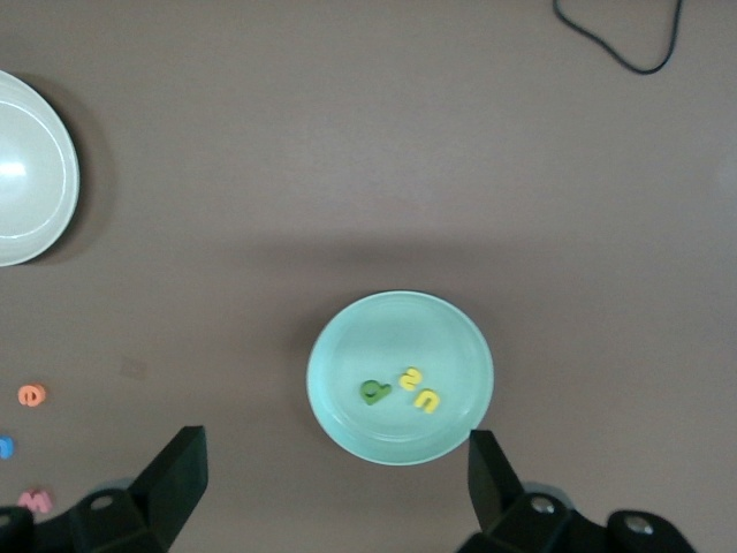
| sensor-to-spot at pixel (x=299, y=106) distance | 459mm |
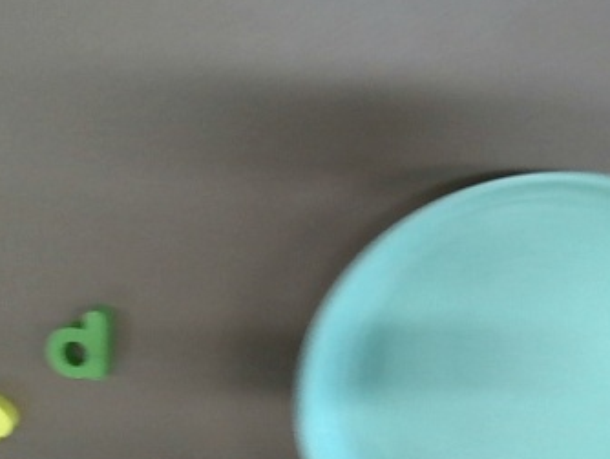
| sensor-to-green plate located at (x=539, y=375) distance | 293mm |
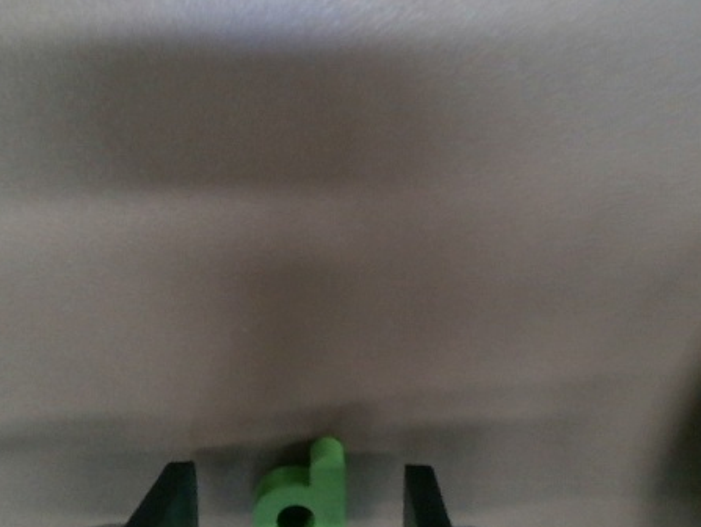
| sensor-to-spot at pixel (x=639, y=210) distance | 138mm |
